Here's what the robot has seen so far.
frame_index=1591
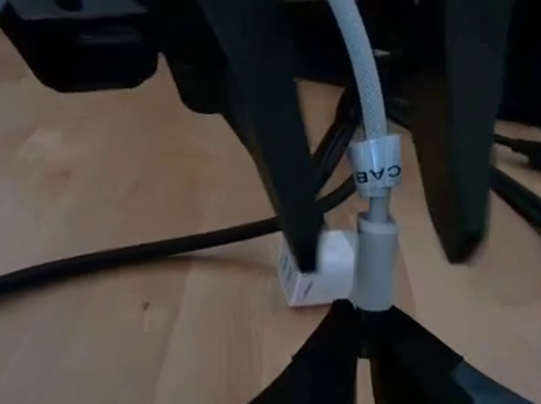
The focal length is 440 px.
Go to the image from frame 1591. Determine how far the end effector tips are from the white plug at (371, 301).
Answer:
approximately 1.2 cm
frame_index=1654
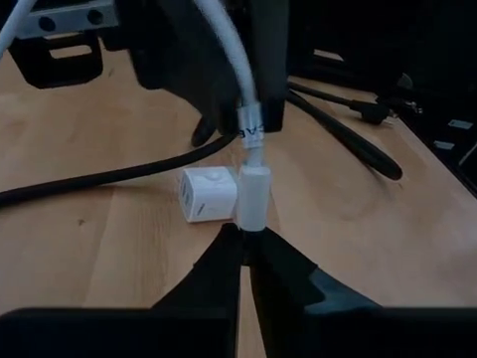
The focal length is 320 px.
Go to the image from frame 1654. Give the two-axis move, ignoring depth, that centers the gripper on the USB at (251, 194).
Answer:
right by 0.1 cm / up by 2.0 cm
